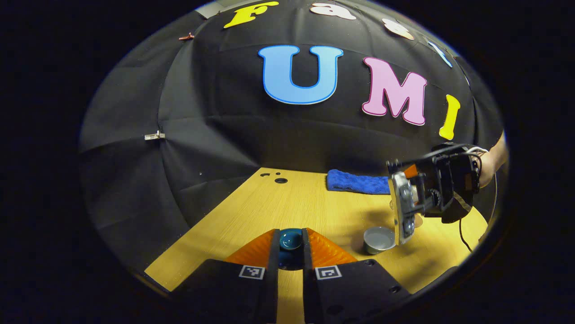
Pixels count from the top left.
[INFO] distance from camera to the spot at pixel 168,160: 47.7 centimeters
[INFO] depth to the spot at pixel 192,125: 53.0 centimeters
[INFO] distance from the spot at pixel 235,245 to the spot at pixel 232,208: 15.3 centimeters
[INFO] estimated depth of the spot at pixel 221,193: 69.3 centimeters
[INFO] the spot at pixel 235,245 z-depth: 24.4 centimeters
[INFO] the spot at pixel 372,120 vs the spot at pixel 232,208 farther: the spot at pixel 372,120
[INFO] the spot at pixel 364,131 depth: 52.3 centimeters
